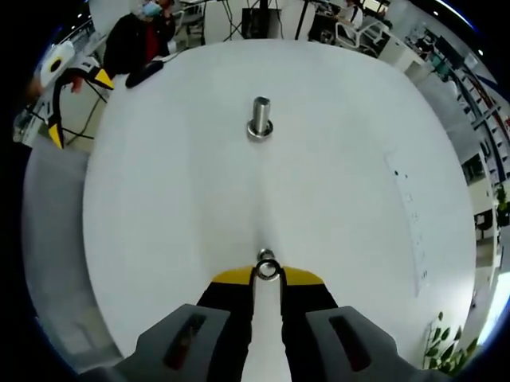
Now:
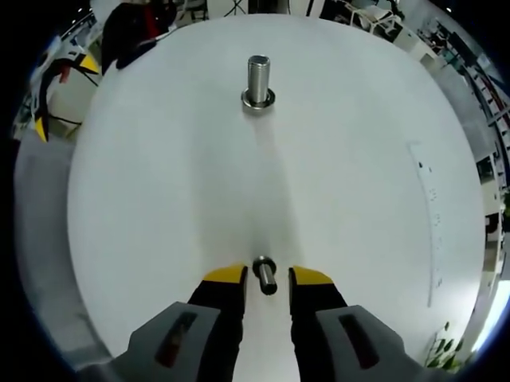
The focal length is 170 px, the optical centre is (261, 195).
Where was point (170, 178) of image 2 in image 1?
[190, 192]
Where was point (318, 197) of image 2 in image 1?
[307, 204]
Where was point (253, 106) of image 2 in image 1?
[255, 134]
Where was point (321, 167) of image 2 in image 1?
[309, 181]
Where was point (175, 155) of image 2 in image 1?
[194, 173]
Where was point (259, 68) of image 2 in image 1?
[262, 107]
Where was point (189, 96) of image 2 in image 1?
[200, 122]
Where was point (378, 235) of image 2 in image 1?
[358, 232]
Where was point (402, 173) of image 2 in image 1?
[378, 182]
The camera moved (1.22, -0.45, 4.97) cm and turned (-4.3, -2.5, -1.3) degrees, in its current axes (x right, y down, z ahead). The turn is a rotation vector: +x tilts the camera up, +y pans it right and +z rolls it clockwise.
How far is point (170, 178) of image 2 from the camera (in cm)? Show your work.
In image 1: (190, 192)
Lens distortion: too large to triangulate
Depth by eye: about 15.4 cm
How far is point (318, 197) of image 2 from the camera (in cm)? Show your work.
In image 1: (307, 204)
Lens distortion: small
Without the rotation = (307, 204) rotated by (4.3, 2.5, 1.3) degrees = (315, 192)
Parallax in y = 192 - 197 = -5 px, too small to triangulate
Depth by eye: about 15.7 cm
